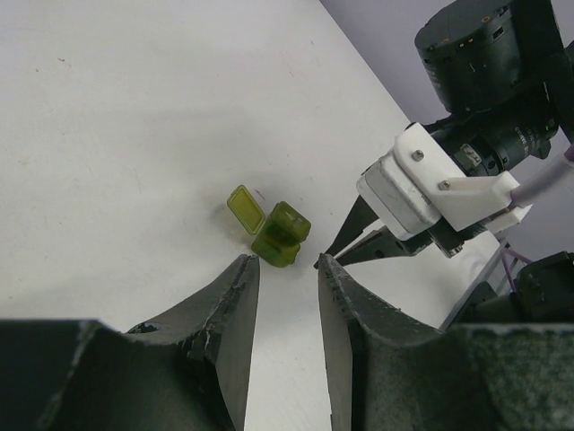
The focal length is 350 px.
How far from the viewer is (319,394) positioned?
29.0 centimetres

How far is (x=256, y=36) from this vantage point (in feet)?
1.771

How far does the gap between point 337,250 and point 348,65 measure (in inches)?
20.47

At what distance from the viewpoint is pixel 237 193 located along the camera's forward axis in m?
0.320

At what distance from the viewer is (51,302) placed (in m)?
0.217

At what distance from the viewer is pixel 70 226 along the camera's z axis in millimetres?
246

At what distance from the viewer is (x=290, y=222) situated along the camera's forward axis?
13.05 inches

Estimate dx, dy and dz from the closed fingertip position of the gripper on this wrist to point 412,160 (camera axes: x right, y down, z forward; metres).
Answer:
(0.060, -0.046, 0.020)

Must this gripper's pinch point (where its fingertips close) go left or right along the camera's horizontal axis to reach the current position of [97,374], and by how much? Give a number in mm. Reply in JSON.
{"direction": "left", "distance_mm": 19}

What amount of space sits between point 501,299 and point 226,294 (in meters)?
0.463

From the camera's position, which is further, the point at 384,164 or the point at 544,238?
the point at 544,238

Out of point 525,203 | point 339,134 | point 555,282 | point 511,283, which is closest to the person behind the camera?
point 525,203

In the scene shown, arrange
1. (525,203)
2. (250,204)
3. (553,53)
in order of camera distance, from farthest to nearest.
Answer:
(250,204) > (553,53) > (525,203)

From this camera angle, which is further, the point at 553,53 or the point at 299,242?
the point at 299,242

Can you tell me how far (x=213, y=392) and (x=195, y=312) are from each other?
2.1 centimetres

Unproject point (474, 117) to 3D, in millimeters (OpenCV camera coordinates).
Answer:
(129, -70, 239)

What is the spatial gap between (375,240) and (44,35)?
344mm

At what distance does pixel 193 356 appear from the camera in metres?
0.055

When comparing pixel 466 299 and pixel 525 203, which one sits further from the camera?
pixel 466 299

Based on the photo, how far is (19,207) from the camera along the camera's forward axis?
0.234 metres

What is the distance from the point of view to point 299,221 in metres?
0.338

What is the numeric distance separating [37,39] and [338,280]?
1.180 ft

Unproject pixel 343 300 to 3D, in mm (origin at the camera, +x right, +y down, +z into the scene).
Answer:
(15, 21, 92)

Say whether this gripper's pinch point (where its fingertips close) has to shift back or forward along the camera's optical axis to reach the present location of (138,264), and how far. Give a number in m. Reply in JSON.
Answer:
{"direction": "forward", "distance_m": 0.111}

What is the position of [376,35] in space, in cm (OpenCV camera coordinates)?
(19.4, -40.1, 76.3)

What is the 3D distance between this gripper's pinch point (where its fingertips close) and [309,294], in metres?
0.199

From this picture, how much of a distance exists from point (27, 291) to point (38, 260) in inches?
0.82
